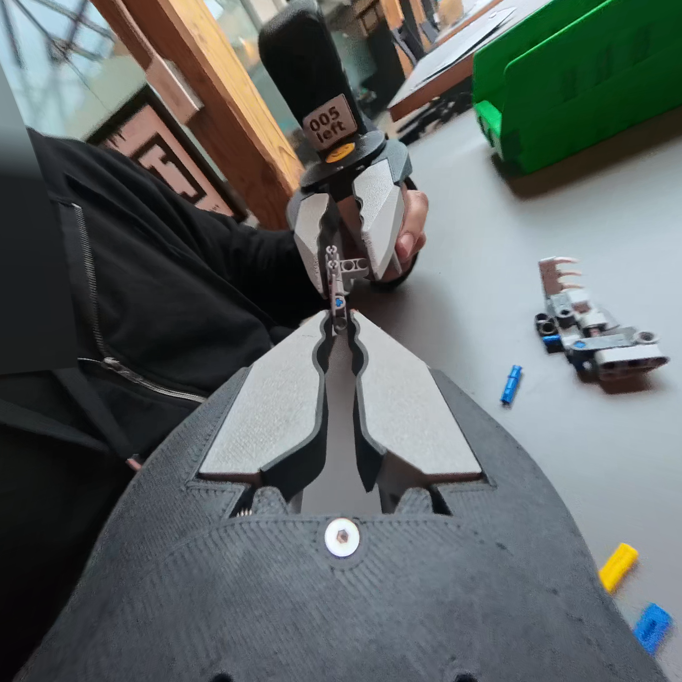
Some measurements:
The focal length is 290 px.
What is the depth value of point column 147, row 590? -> Estimated at 4.3 centimeters.
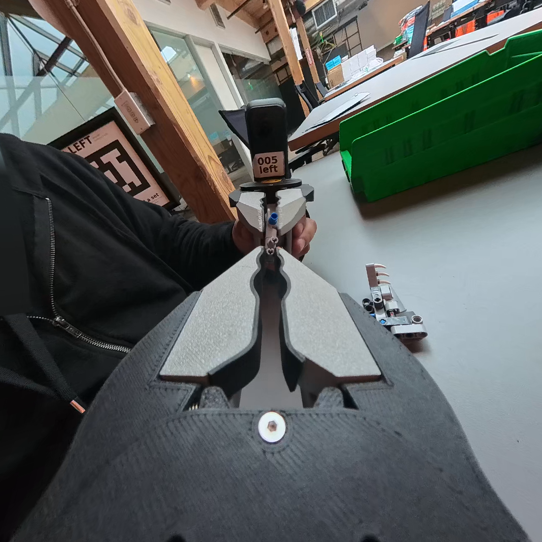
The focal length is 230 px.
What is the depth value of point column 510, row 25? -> Estimated at 63.9 centimeters.
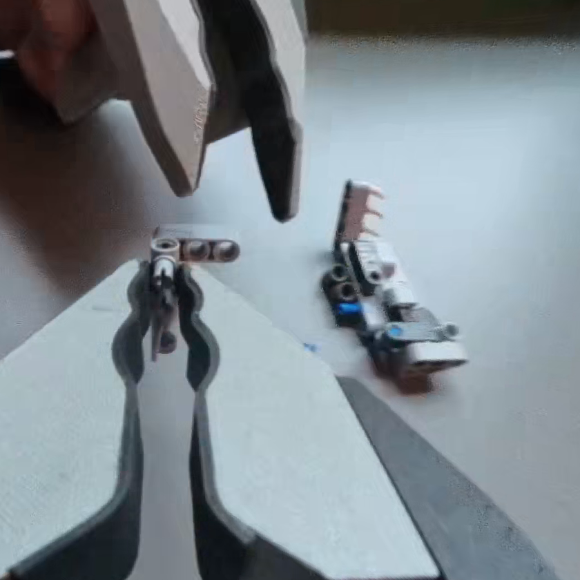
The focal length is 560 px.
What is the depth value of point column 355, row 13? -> Estimated at 36.9 centimeters.
